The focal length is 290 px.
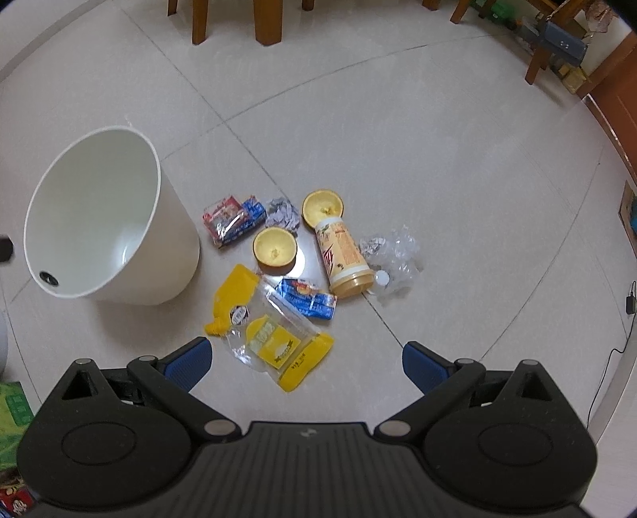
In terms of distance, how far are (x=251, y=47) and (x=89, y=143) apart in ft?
2.04

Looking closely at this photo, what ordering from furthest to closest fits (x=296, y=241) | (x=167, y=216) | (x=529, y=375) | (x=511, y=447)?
(x=296, y=241) > (x=167, y=216) > (x=529, y=375) > (x=511, y=447)

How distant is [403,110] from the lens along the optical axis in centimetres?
65.6

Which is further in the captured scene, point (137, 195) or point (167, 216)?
point (137, 195)

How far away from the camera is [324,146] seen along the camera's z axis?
2.018 ft

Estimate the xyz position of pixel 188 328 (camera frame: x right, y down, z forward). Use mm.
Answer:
(-222, 104, 515)

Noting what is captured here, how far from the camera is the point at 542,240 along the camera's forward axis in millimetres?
617

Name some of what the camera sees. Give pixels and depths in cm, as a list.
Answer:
- yellow pouch [275, 335]: 47.8 cm
- bottle [344, 255]: 50.1 cm
- white bin [108, 223]: 45.1 cm
- tiled floor [438, 132]: 65.1 cm

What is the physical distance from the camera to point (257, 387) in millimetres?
506

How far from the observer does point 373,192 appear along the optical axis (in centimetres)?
60.0

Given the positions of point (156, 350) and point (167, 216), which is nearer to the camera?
point (167, 216)

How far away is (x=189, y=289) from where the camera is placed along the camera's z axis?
1.736 ft

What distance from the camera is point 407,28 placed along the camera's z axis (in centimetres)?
75.8

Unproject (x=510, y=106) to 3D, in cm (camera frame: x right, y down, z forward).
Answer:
(70.1, -57.4, 71.7)

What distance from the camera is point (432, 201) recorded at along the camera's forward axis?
0.61 m

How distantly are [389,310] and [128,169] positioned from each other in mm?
527

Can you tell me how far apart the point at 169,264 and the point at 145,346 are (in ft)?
0.76

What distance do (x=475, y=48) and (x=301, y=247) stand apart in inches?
44.21
